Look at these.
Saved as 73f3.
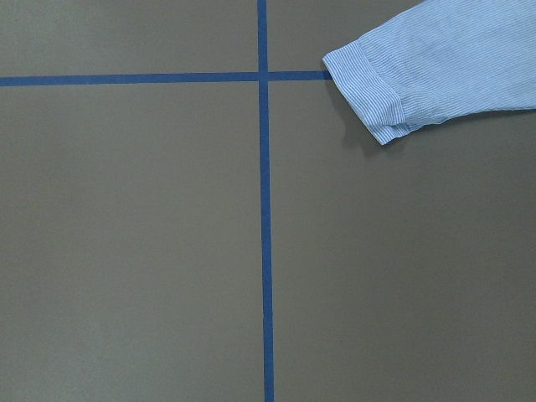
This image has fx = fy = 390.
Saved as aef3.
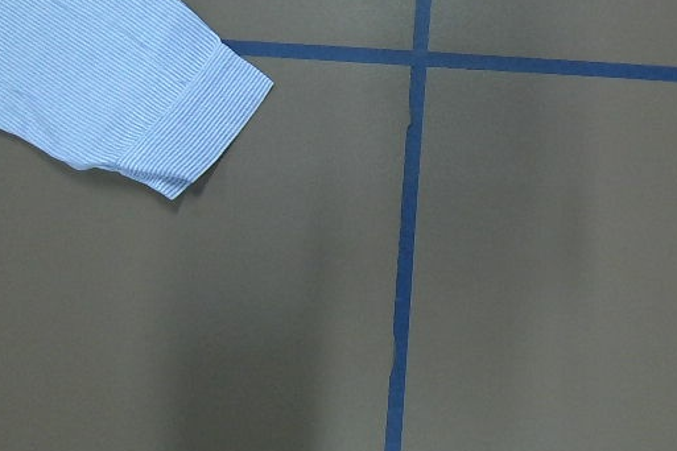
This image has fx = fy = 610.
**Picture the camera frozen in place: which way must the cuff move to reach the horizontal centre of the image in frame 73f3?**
Left.

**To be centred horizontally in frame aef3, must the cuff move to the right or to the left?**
Right.

